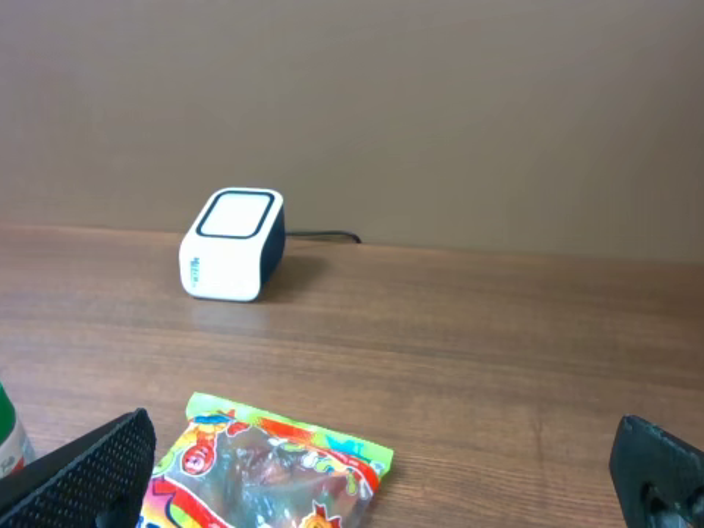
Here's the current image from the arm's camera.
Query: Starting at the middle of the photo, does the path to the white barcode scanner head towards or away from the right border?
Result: away from
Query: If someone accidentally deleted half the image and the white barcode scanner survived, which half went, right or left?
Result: right
